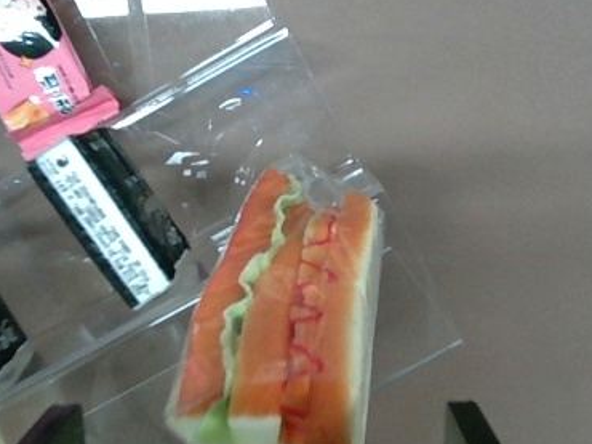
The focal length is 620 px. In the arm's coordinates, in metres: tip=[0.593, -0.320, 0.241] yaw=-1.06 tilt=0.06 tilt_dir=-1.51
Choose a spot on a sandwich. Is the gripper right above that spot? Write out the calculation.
Sandwich: at (280, 358)
Spot straight below the gripper: (270, 408)
Offset right in the image ≈ 0.003 m
Offset up in the image ≈ 0.010 m
Image right, in the arm's axes = (cos(yaw), sin(yaw)) = (cos(-1.06), sin(-1.06)) = (0.489, -0.872)
Image up, in the arm's axes = (-sin(yaw), cos(yaw)) = (0.872, 0.489)
Move = offset right · image right + offset up · image up = 0.003 · (0.489, -0.872) + 0.010 · (0.872, 0.489) = (0.010, 0.002) m
Goal = tip + move = (0.593, -0.320) + (0.010, 0.002) = (0.603, -0.318) m
Length of the move = √(0.010² + 0.002²) = 0.010 m
Lined up (within 0.02 m)? 0.010 < 0.02, so yes
